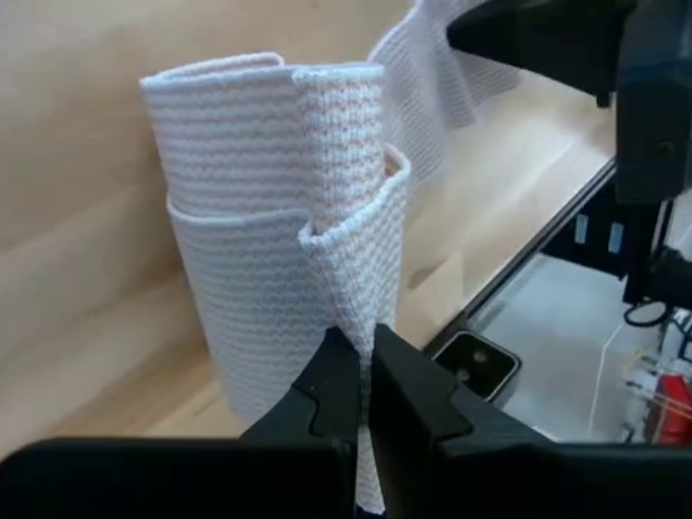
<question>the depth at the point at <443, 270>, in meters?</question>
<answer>0.302 m.</answer>
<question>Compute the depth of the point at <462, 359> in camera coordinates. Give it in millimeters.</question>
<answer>301 mm.</answer>
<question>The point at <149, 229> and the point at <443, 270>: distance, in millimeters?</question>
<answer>198 mm.</answer>
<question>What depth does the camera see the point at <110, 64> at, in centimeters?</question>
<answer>12.8 cm.</answer>
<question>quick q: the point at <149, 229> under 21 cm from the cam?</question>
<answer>Yes.</answer>
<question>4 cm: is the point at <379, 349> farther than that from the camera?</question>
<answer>Yes.</answer>
